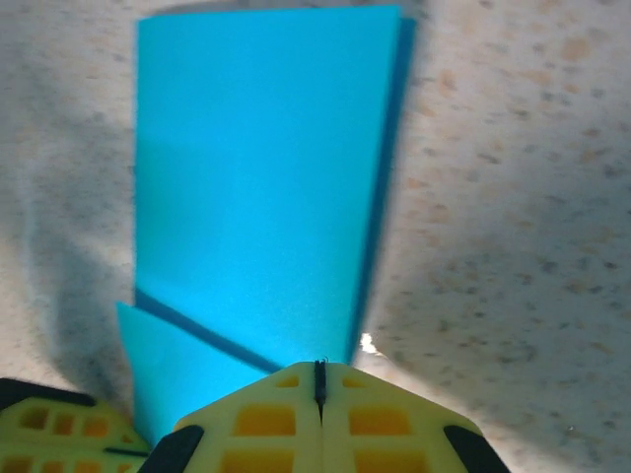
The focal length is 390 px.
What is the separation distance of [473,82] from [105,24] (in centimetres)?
14.1

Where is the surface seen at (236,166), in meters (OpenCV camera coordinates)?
(-0.026, -0.024, 0.122)

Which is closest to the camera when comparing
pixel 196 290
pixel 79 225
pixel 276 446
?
pixel 276 446

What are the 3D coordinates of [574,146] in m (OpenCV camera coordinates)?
(0.051, -0.018, 0.075)

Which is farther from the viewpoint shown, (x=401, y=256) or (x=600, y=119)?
(x=401, y=256)

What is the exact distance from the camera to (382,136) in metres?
0.095

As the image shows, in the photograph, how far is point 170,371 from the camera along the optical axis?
15.6cm

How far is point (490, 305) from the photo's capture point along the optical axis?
8.8cm

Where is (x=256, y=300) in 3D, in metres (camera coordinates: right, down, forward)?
(-0.020, 0.019, 0.126)

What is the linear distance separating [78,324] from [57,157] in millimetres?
83

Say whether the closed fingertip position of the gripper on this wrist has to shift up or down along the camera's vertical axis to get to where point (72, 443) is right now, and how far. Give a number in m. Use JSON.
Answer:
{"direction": "down", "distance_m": 0.047}

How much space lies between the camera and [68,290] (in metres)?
0.195

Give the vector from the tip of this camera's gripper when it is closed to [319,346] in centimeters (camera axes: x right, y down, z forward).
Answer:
(0.0, -0.3, 2.2)

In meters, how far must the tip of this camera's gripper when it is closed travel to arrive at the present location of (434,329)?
0.031

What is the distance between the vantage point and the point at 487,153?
0.083m

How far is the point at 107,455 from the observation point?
0.158m

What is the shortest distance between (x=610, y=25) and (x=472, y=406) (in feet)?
0.277

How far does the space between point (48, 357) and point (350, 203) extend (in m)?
0.215

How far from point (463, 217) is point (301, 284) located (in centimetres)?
5.0

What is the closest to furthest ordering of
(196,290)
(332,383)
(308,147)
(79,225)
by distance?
(332,383) → (308,147) → (196,290) → (79,225)

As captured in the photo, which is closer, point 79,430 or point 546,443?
point 546,443

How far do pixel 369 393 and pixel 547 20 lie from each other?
0.080 meters

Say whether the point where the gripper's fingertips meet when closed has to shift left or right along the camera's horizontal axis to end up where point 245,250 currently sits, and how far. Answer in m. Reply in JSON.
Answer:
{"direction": "left", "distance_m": 0.025}

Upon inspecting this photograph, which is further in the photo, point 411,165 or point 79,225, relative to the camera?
point 79,225

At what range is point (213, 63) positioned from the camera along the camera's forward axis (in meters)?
0.121

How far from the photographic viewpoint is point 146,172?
0.481ft

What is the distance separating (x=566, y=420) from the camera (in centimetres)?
8.3
